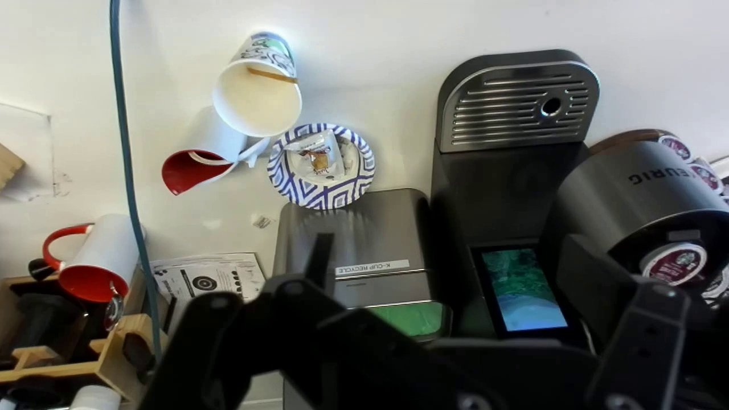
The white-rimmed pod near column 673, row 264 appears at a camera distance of 13 inches.
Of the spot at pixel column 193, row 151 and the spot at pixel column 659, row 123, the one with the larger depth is the spot at pixel column 659, row 123.
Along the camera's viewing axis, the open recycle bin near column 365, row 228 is 24 inches out.
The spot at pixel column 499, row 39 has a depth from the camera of 20 inches.
